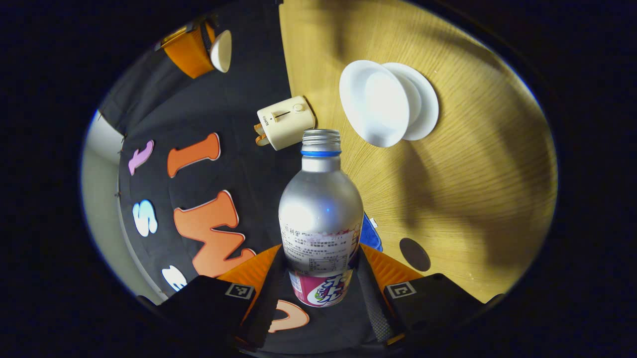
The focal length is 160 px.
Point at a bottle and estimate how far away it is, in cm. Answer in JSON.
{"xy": [321, 203], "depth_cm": 8.7}
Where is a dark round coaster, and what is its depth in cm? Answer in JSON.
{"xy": [414, 254], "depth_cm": 20.3}
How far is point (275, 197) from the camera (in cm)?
45.9
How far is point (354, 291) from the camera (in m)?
0.386
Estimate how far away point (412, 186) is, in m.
0.170
